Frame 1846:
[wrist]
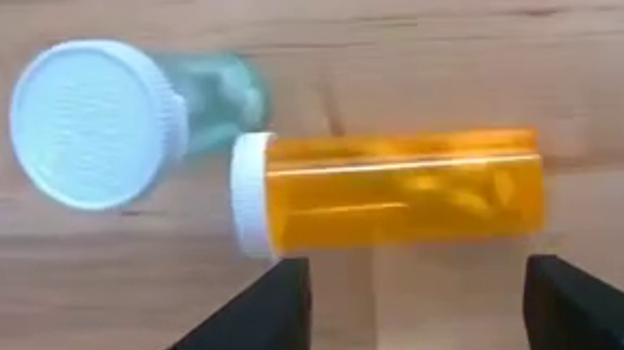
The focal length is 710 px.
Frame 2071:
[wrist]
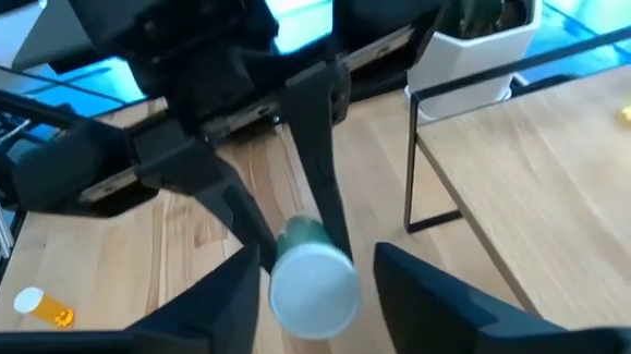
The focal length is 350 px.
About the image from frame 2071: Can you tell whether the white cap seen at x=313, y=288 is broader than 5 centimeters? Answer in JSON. {"result": false}
